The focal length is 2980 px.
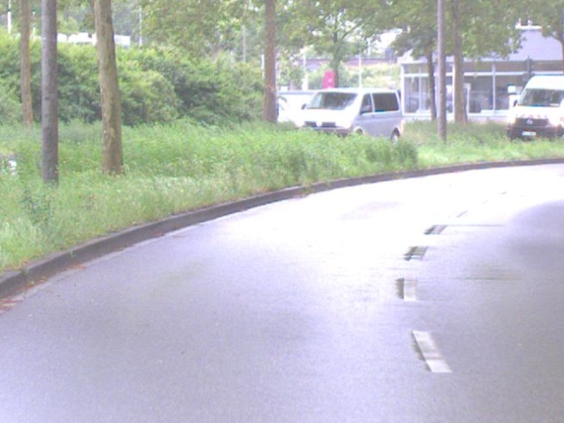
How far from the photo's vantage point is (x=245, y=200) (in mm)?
39553

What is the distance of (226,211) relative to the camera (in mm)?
37516

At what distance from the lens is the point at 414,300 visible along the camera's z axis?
73.3ft

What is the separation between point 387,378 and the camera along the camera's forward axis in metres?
16.7

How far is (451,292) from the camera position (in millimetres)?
23766

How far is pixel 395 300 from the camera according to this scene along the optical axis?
22362 mm

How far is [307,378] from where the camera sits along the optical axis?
54.6 ft
